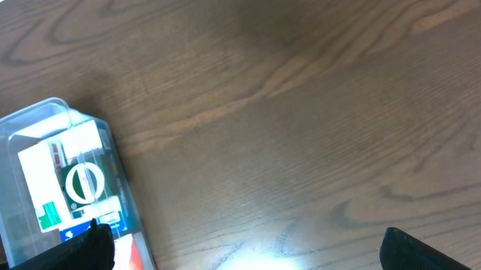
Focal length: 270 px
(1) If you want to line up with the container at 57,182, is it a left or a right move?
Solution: left
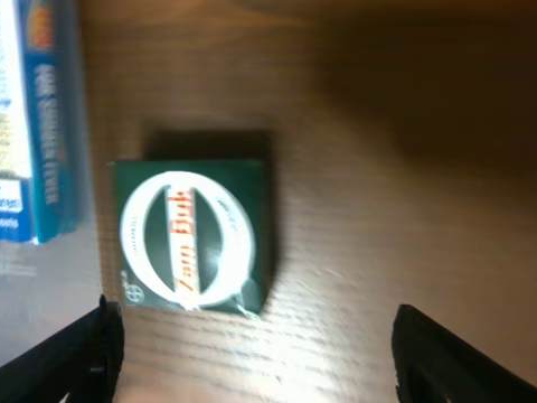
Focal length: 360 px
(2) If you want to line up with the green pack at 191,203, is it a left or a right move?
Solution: left
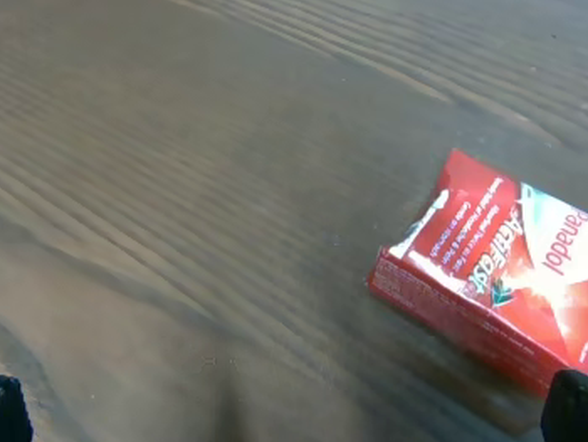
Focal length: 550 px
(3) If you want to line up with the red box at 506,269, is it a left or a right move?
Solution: right
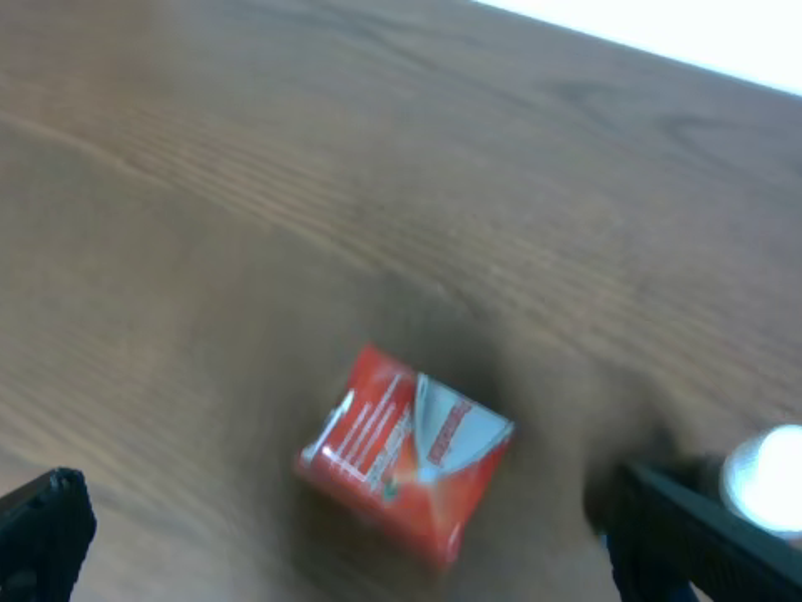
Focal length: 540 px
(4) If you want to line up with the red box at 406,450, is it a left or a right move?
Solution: right
